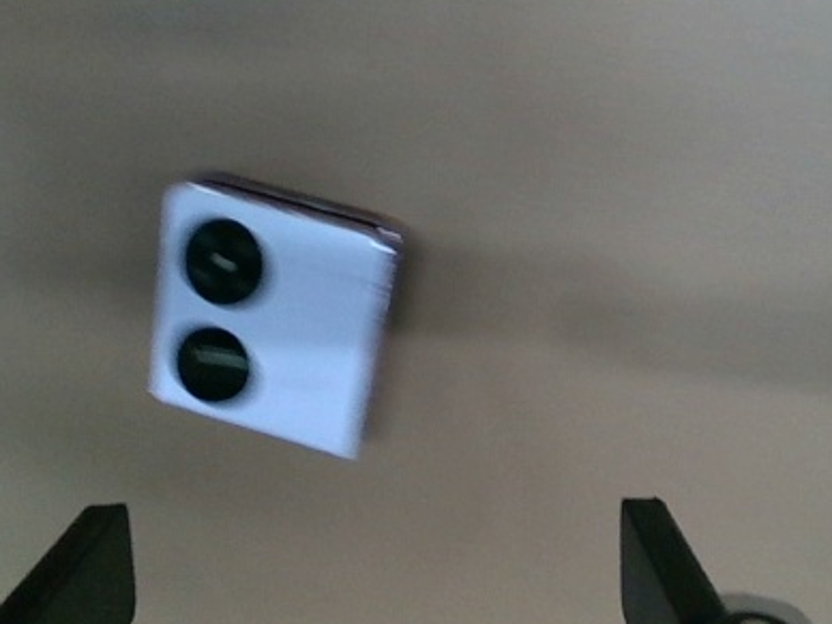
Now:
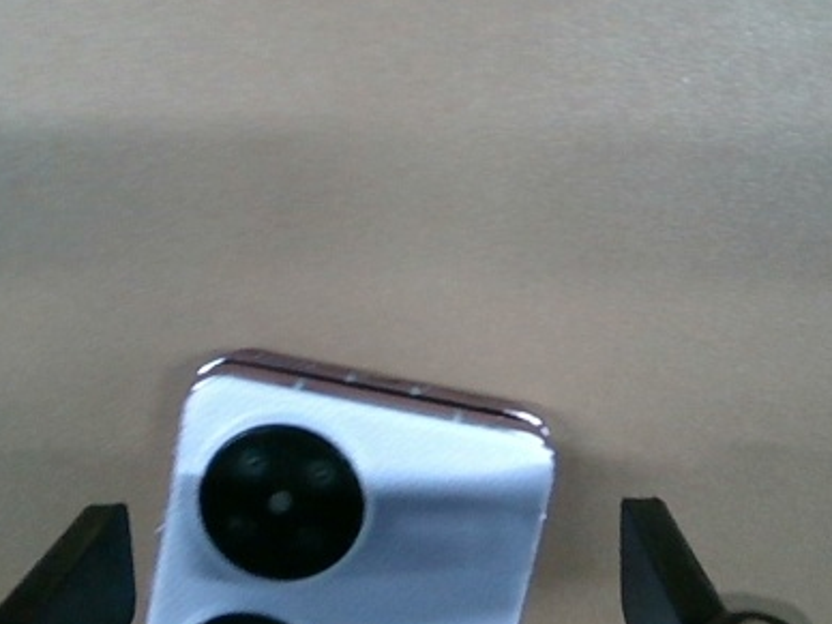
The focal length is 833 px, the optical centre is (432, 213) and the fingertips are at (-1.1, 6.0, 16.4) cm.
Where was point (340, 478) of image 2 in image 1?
[258, 252]
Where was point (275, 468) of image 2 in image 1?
[220, 243]
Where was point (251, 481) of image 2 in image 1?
[207, 250]
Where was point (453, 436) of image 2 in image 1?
[325, 231]
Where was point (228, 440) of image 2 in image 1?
[192, 225]
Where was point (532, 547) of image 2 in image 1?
[373, 305]
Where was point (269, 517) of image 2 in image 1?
[218, 272]
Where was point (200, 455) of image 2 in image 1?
[177, 234]
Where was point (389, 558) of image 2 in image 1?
[285, 301]
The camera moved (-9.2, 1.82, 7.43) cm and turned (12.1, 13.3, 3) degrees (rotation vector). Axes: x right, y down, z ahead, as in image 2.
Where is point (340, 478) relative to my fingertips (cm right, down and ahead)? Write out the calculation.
In image 1: (258, 252)
Lens distortion: small
Corrected for the turn = (258, 252) rotated by (-12.1, -13.3, -3) degrees = (38, 460)
Disparity in x = 38 - 340 = -302 px
Pixels from centre = 38 - 432 = -394 px
Depth = (focal length · move right - pixels from centre · move ahead) / disparity = (833 · (-9.2) - (-394) · 7.43) / (-302) = (-7663.6 - (-2927.42)) / (-302) = -4736.18 / (-302) = 15.7 cm
Right of the camera = (x - centre x) · depth / focal length = (340 - 432) · 15.7 / 833 = -1.7 cm
Down from the camera = (y - centre y) · depth / focal length = (478 - 213) · 15.7 / 833 = 5.0 cm
From the fingertips = (right, down, depth) - fingertips = (-1.7, 5.0, 15.7) - (-1.1, 6.0, 16.4) = (-0.6, -1.0, -0.7) cm
Is that point where the fingertips would close? maybe
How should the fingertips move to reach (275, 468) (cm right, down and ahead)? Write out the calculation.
In image 1: (220, 243)
Lens distortion: small
Corrected for the turn = (220, 243) rotated by (-12.1, -13.3, -3) degrees = (-8, 454)
Disparity in x = -8 - 275 = -283 px
Pixels from centre = -8 - 432 = -440 px
Depth = (focal length · move right - pixels from centre · move ahead) / disparity = (833 · (-9.2) - (-440) · 7.43) / (-283) = (-7663.6 - (-3269.2)) / (-283) = -4394.4 / (-283) = 15.5 cm
Right of the camera = (x - centre x) · depth / focal length = (275 - 432) · 15.5 / 833 = -2.9 cm
Down from the camera = (y - centre y) · depth / focal length = (468 - 213) · 15.5 / 833 = 4.7 cm
From the fingertips = (right, down, depth) - fingertips = (-2.9, 4.7, 15.5) - (-1.1, 6.0, 16.4) = (-1.8, -1.3, -0.9) cm
Is that point where the fingertips would close? maybe
